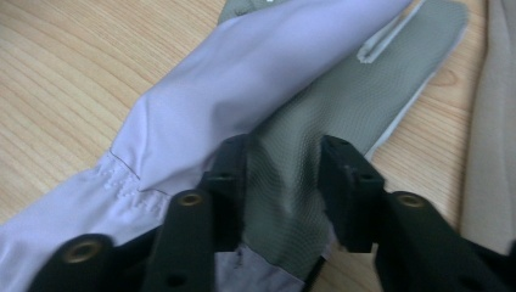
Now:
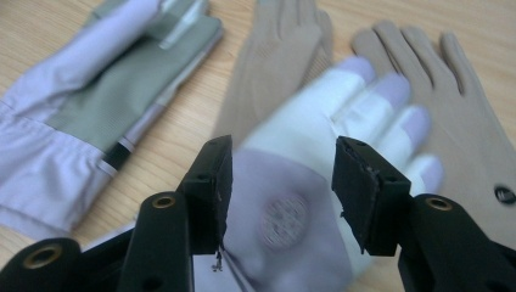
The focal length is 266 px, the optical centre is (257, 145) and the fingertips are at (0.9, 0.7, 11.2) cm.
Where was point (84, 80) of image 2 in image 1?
[258, 124]
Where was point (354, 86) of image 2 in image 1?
out of view
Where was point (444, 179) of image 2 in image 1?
out of view
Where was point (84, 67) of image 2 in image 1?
[267, 102]
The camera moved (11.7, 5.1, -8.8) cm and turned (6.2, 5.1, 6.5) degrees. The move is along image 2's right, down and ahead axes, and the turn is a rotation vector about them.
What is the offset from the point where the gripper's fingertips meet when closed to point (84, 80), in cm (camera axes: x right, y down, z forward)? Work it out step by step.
Same point in image 1: (258, 124)
Lens distortion: small
Corrected for the turn = (258, 124) rotated by (-6.2, -5.1, -6.5) degrees = (234, 154)
Disparity in x = 234 - 84 = 150 px
Pixels from centre = 234 - 257 = -23 px
Depth = (focal length * move right - pixels from centre * move ahead) / disparity = (266 * 11.7 - (-23) * (-8.8)) / 150 = (3112.2 - 202.4) / 150 = 2909.8 / 150 = 19.4 cm
Right of the camera: about -12.8 cm
Down from the camera: about -4.8 cm
Offset = (right, down, depth) - fingertips = (-12.8, -4.8, 19.4) - (0.9, 0.7, 11.2) = (-13.7, -5.5, 8.2) cm
Between the fingers? no
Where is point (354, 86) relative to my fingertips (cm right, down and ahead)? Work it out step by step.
Same point in image 1: out of view, so can't triangulate
Depth: about 17.8 cm
Right of the camera = (x - centre x) * depth / focal length = (354 - 257) * 17.8 / 266 = 6.5 cm
Down from the camera = (y - centre y) * depth / focal length = (86 - 145) * 17.8 / 266 = -3.9 cm
Offset = (right, down, depth) - fingertips = (6.5, -3.9, 17.8) - (0.9, 0.7, 11.2) = (5.6, -4.6, 6.6) cm
Between the fingers? no
